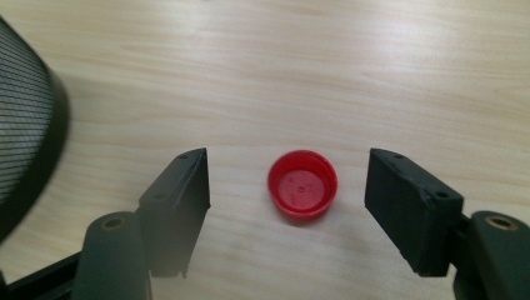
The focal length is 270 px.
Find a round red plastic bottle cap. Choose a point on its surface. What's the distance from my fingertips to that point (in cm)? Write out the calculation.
Where the fingertips would meet: at (286, 165), depth ≈ 11.2 cm
Round red plastic bottle cap: at (303, 184), depth ≈ 13.8 cm
Ahead = object depth − fingertip depth = 13.8 − 11.2 = 2.6 cm
Right of the fingertips ≈ 1.1 cm
Down from the fingertips ≈ 1.1 cm
Distance = √(ahead² + right² + down²) = √(2.6² + 1.1² + 1.1²) = 3.0 cm
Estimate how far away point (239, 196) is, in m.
0.14
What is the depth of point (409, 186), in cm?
7.5
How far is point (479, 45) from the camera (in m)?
0.17
